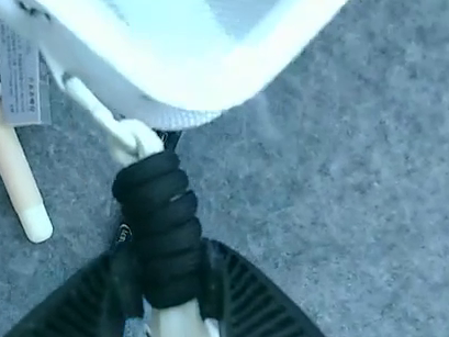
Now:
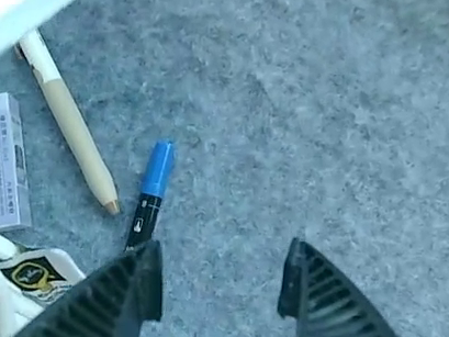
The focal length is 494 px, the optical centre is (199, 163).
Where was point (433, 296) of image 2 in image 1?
[440, 241]
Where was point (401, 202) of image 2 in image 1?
[431, 146]
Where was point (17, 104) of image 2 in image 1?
out of view
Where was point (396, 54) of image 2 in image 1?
out of view
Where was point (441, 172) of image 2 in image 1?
out of view
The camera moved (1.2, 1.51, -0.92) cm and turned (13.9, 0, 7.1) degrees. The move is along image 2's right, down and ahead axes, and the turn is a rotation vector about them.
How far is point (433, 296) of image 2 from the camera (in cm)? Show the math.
Same point in image 1: (440, 241)
Lens distortion: small
With the camera's turn undone = (440, 241) rotated by (-13.9, 0, -7.1) degrees = (471, 337)
Disparity in y = 337 - 296 = 41 px
Pixels from centre = 337 - 163 = 174 px
Depth = (focal length · move down - pixels from centre · move ahead) / disparity = (494 · 1.51 - 174 · (-0.92)) / 41 = (745.94 - (-160.08)) / 41 = 906.02 / 41 = 22.1 cm
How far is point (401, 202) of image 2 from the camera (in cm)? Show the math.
Same point in image 1: (431, 146)
Lens distortion: small
With the camera's turn undone = (431, 146) rotated by (-13.9, 0, -7.1) degrees = (438, 238)
Disparity in x = 438 - 401 = 37 px
Pixels from centre = 438 - 199 = 239 px
Depth = (focal length · move right - pixels from centre · move ahead) / disparity = (494 · 1.2 - 239 · (-0.92)) / 37 = (592.8 - (-219.88)) / 37 = 812.68 / 37 = 22.0 cm
